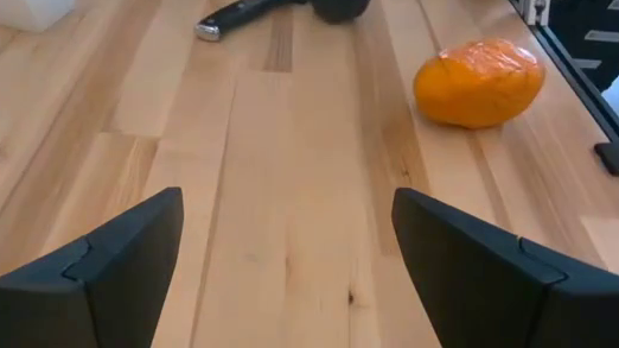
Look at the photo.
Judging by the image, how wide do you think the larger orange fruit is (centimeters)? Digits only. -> 5.8
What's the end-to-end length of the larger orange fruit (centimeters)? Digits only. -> 8.3
